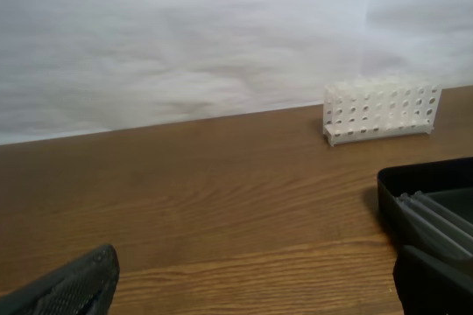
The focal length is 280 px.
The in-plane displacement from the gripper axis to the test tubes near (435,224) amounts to 19.3 centimetres to the right and 12.7 centimetres down.
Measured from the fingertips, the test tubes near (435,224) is 29.2 centimetres away.
